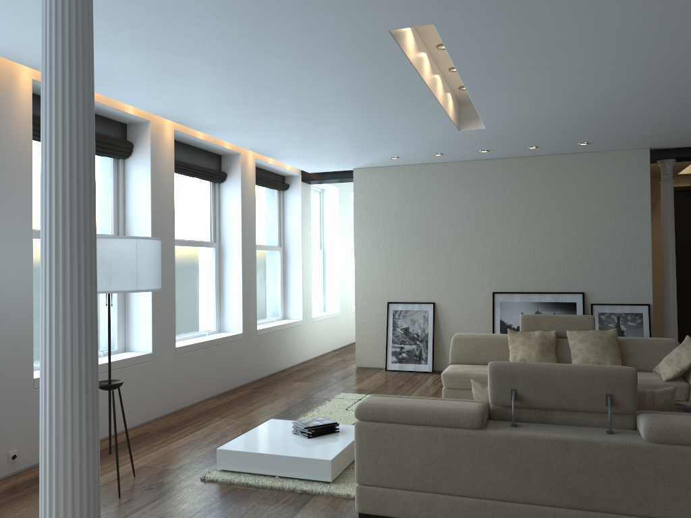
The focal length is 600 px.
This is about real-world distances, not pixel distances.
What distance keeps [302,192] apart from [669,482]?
290 inches

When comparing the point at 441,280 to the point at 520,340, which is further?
the point at 441,280

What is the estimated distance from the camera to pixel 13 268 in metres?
4.46

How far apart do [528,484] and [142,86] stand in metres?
4.06

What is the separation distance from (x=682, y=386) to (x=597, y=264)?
255 centimetres

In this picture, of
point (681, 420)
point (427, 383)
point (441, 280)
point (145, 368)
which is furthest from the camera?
point (441, 280)

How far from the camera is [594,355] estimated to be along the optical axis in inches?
245

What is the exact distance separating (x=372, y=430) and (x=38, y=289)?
327 cm

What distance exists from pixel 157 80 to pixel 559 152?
5415 millimetres

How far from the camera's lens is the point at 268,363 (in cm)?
839

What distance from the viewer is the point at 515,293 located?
323 inches

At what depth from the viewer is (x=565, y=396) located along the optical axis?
334 cm

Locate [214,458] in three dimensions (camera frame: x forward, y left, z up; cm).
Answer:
(476, 104, -159)

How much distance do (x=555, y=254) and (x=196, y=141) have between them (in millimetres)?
4868

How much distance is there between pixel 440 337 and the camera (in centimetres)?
856

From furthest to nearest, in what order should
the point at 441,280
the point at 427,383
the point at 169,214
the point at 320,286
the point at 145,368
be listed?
the point at 320,286 > the point at 441,280 > the point at 427,383 > the point at 169,214 > the point at 145,368

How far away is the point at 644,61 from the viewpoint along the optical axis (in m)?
4.42

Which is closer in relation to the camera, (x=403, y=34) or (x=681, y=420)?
(x=681, y=420)

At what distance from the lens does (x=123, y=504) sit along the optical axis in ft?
12.6

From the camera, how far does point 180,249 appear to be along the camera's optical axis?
7.03 metres

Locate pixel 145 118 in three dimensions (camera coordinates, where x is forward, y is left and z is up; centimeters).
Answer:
(594, 199, 140)

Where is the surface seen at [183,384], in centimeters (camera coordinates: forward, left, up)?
(648, 175, -136)

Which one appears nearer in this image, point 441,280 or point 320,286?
point 441,280
